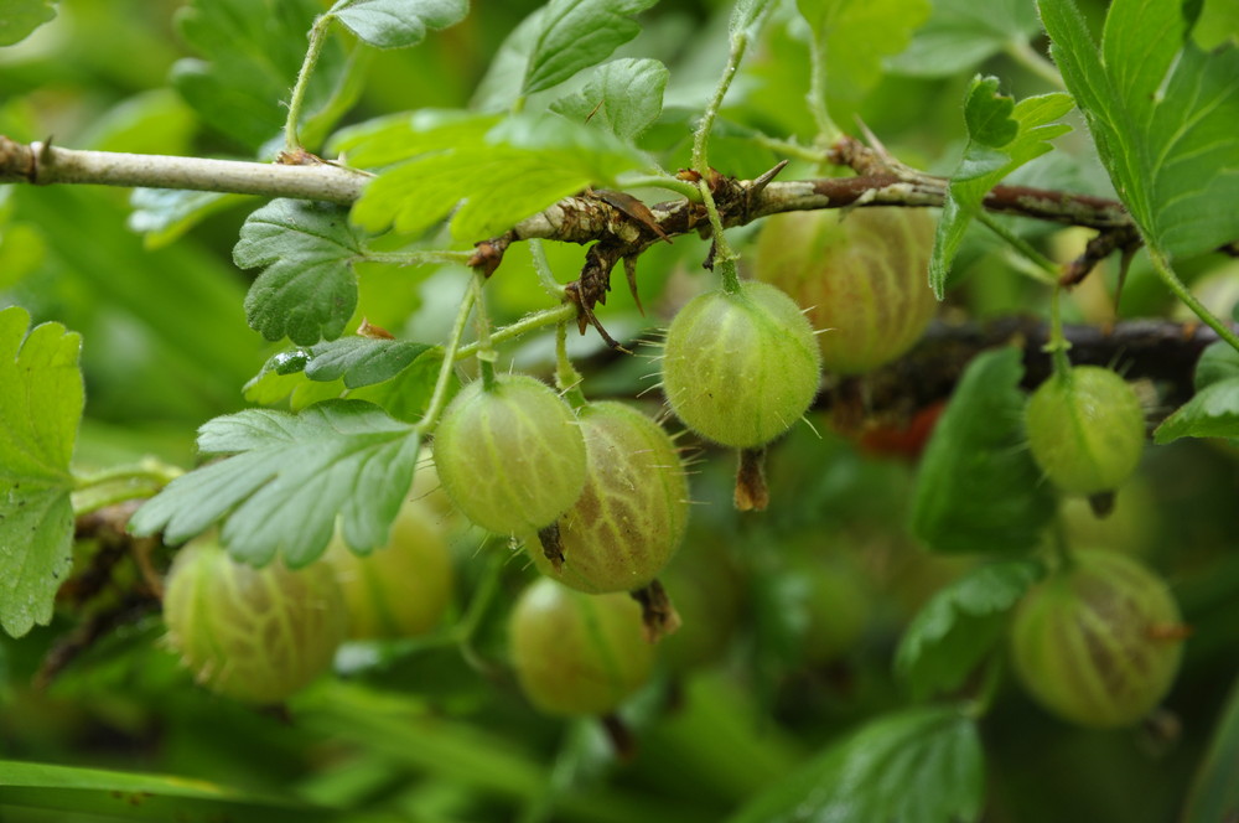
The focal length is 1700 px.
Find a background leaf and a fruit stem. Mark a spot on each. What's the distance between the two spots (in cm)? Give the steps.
Background leaf: pixel (492, 175), depth ~ 14.3 cm
Fruit stem: pixel (447, 365), depth ~ 15.1 cm
Offset across the image ~ 1.6 cm
Depth offset = 15.1 - 14.3 = 0.8 cm
Total distance = sqrt(offset across the image**2 + depth offset**2) = sqrt(1.6**2 + 0.8**2) = 1.8 cm
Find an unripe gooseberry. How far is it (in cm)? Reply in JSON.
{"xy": [620, 505], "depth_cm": 16.1}
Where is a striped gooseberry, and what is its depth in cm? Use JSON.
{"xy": [741, 365], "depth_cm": 15.5}
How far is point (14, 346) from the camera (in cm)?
17.0
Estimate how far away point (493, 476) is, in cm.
14.9
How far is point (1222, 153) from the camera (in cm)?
16.6
